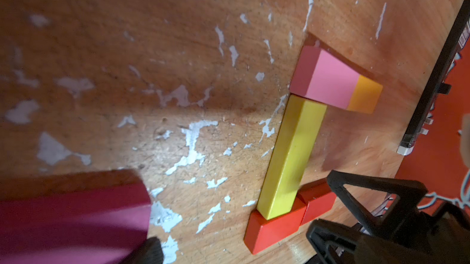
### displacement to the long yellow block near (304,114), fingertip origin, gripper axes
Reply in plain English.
Measured from the fingertips in the gripper frame, the long yellow block near (304,114) lies 3.2 cm right, 3.8 cm up and 6.2 cm forward.

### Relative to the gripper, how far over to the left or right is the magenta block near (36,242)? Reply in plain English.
The arm's lateral step to align the jaws with the magenta block near (36,242) is 7.0 cm left.

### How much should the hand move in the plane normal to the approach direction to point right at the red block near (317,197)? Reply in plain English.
The alignment correction needed for the red block near (317,197) in gripper coordinates is 6.2 cm right and 5.8 cm down.

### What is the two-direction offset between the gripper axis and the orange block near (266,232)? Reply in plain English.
Aligning the claw with the orange block near (266,232) in the tool frame takes 0.8 cm right and 4.8 cm down.

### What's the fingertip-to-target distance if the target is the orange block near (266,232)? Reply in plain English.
Straight-line range from the fingertips to the orange block near (266,232): 6.7 cm.

